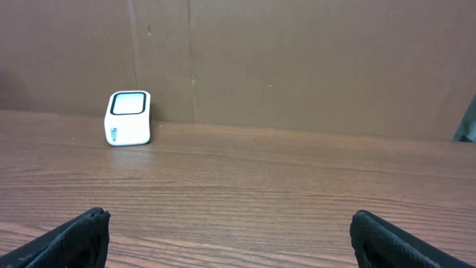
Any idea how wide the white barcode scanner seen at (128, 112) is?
Probably around 9.0 cm.
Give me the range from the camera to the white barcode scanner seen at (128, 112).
I'd estimate 51.8 cm.
